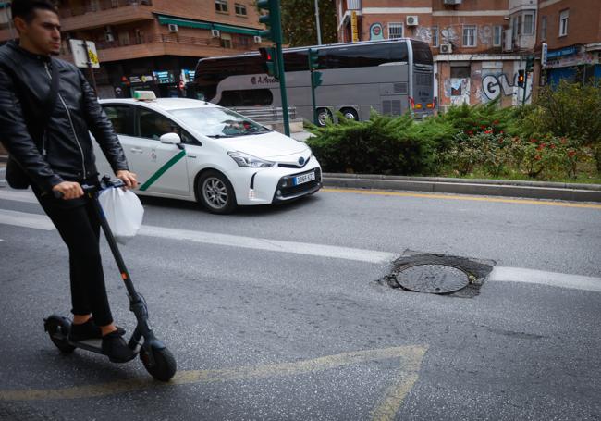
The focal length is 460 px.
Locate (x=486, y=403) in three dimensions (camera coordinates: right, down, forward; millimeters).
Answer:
(996, 1034, 2451)

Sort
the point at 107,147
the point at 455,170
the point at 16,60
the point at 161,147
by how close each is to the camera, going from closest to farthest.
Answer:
the point at 16,60
the point at 107,147
the point at 161,147
the point at 455,170

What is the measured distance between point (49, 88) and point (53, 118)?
159 millimetres

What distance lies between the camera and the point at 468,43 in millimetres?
36062

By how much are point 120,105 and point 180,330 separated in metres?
5.16

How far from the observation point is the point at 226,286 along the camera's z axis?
4.15 metres

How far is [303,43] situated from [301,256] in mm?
35479

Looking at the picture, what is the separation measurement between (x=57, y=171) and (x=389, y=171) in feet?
21.6

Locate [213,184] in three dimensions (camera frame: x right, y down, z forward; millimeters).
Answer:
(-1271, -376, 6664)

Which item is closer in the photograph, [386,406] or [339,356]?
[386,406]

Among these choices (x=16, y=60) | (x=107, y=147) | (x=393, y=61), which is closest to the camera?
(x=16, y=60)

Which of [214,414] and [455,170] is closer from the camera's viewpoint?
[214,414]

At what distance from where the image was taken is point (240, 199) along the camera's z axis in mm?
6449

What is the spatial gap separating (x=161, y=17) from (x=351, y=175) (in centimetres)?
3320

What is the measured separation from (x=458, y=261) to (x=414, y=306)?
1.11 m

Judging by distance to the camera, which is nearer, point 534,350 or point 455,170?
point 534,350

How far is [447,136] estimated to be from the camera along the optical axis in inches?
343

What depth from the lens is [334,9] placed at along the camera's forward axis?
38.6 m

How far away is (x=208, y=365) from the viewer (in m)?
2.93

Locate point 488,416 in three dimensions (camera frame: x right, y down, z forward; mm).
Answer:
(966, 1059, 2354)

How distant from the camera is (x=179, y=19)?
37.5 meters

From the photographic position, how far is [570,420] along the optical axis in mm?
2297

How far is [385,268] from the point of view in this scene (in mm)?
4375
